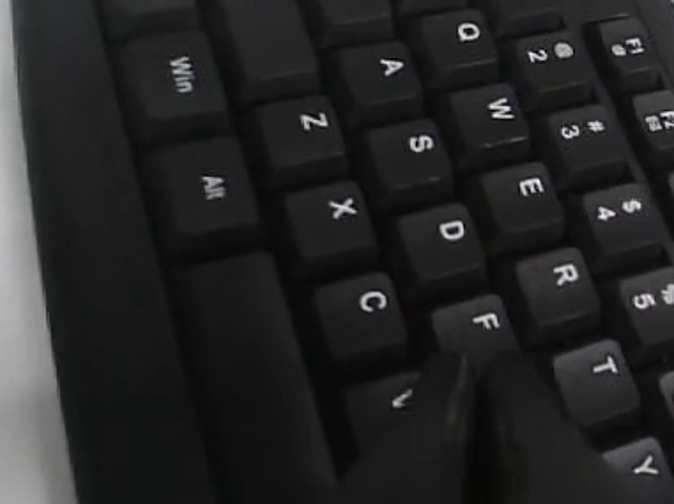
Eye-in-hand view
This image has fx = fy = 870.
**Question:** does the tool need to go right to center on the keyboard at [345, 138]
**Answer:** no

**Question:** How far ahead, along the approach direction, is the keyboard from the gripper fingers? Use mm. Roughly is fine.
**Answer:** roughly 67 mm

